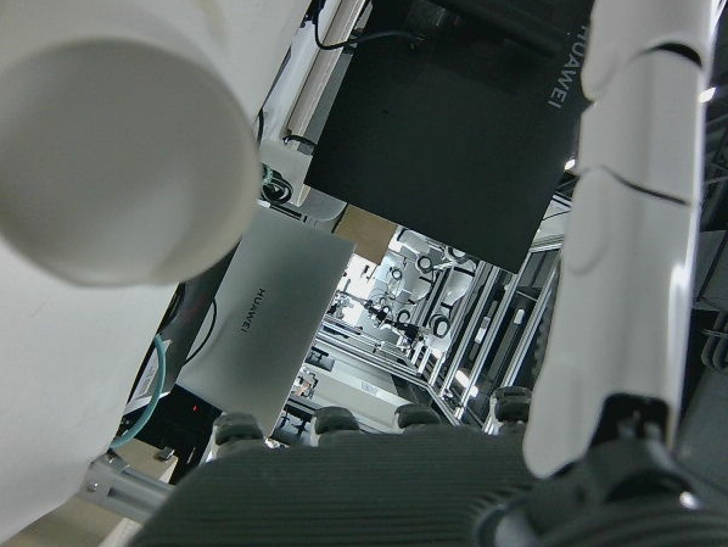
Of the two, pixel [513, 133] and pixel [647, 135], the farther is pixel [513, 133].
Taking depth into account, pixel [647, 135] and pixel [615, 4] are 5.1cm apart.
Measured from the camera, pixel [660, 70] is 11.6cm away.
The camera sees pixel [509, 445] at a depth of 10.3cm.
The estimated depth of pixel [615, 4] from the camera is 13.4cm.
